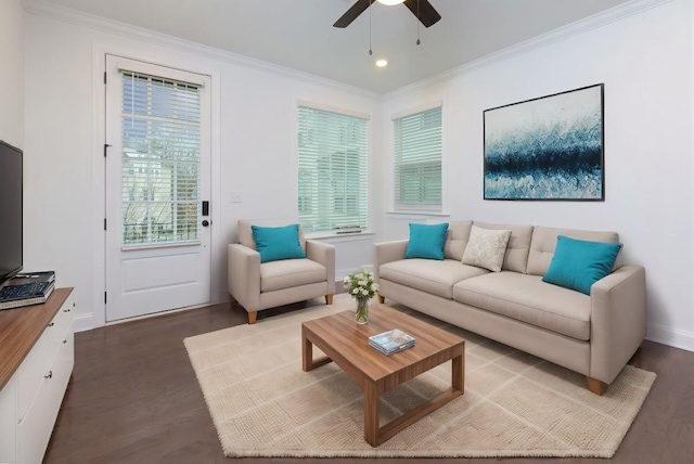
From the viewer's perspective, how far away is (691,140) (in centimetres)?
243

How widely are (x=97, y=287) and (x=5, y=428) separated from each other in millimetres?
2284

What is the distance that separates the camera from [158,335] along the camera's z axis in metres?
2.81

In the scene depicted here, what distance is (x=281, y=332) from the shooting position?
2.87 m

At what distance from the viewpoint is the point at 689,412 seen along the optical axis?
70.2 inches

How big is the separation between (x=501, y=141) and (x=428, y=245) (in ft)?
4.50

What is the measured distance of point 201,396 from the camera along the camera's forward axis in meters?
1.96

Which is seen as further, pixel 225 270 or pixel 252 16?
pixel 225 270

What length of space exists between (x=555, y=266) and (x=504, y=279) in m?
0.38

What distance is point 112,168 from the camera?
9.94 feet

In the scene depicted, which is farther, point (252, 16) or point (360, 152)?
point (360, 152)

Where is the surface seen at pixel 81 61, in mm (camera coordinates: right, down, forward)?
(-2302, -1483, 2855)

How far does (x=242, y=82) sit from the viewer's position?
3725 millimetres

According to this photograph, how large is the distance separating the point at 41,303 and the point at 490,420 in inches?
97.0

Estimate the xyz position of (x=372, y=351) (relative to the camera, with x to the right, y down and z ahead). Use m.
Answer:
(0.14, 0.66, 1.80)

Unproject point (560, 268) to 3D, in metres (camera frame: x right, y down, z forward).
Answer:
(1.60, 0.27, 2.47)

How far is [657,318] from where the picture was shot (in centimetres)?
263

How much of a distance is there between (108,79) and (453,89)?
3.64 meters

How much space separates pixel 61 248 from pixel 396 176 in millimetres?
3940

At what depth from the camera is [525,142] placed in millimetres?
3352

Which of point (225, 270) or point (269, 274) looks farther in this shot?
point (225, 270)

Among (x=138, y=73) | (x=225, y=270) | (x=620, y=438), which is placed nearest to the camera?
(x=620, y=438)

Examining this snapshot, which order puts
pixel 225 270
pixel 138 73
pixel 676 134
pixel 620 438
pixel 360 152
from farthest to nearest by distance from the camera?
1. pixel 360 152
2. pixel 225 270
3. pixel 138 73
4. pixel 676 134
5. pixel 620 438
